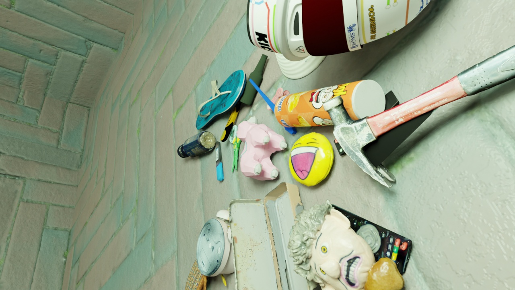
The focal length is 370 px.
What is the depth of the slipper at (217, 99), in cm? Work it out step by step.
Opposite edges: (242, 70), (197, 129)
True size across the line of sight ≈ 19.7 cm
Size in the image = √((242 - 197)² + (129 - 70)²) = 74 px
Distance from the camera = focal length · true size / size in the image = 370 · 19.7 / 74 = 98.5 cm
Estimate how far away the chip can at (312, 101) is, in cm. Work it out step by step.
Opposite edges: (275, 116), (384, 95)
True size across the line of sight ≈ 18.7 cm
Size in the image = √((384 - 275)² + (116 - 95)²) = 111 px
Distance from the camera = focal length · true size / size in the image = 370 · 18.7 / 111 = 62.3 cm
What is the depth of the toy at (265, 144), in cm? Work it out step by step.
Opposite edges: (254, 117), (254, 178)
True size across the line of sight ≈ 12.8 cm
Size in the image = 178 - 117 = 61 px
Distance from the camera = focal length · true size / size in the image = 370 · 12.8 / 61 = 77.6 cm
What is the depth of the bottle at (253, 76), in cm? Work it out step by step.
Opposite edges: (264, 54), (244, 104)
True size across the line of sight ≈ 12.8 cm
Size in the image = √((264 - 244)² + (104 - 54)²) = 54 px
Distance from the camera = focal length · true size / size in the image = 370 · 12.8 / 54 = 87.7 cm
